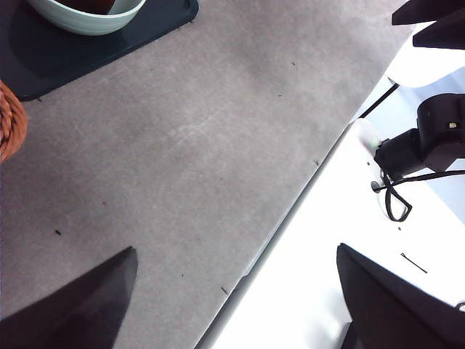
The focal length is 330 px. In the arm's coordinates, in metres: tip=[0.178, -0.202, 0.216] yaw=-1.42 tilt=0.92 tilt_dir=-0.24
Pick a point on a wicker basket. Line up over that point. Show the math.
Wicker basket: at (13, 120)
Spot straight below the gripper: (137, 304)
Offset right in the picture ≈ -0.111 m
Offset up in the picture ≈ 0.107 m
Picture right, in the arm's axes = (cos(yaw), sin(yaw)) = (cos(-1.42), sin(-1.42)) = (0.150, -0.989)
Picture up, in the arm's axes = (-sin(yaw), cos(yaw)) = (0.989, 0.150)
Move = offset right × picture right + offset up × picture up = -0.111 × (0.150, -0.989) + 0.107 × (0.989, 0.150) = (0.089, 0.126) m
Target = tip + move = (0.178, -0.202) + (0.089, 0.126) = (0.267, -0.076) m
Length of the move = √(0.089² + 0.126²) = 0.154 m
Lined up already (within 0.02 m)? 0.154 ≥ 0.02, so no
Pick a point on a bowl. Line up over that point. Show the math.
Bowl: at (78, 22)
Spot straight below the gripper: (137, 304)
Offset right in the picture ≈ -0.093 m
Offset up in the picture ≈ 0.222 m
Picture right, in the arm's axes = (cos(yaw), sin(yaw)) = (cos(-1.42), sin(-1.42)) = (0.150, -0.989)
Picture up, in the arm's axes = (-sin(yaw), cos(yaw)) = (0.989, 0.150)
Move = offset right × picture right + offset up × picture up = -0.093 × (0.150, -0.989) + 0.222 × (0.989, 0.150) = (0.206, 0.125) m
Target = tip + move = (0.178, -0.202) + (0.206, 0.125) = (0.384, -0.077) m
Length of the move = √(0.206² + 0.125²) = 0.241 m
Lined up already (within 0.02 m)? 0.241 ≥ 0.02, so no
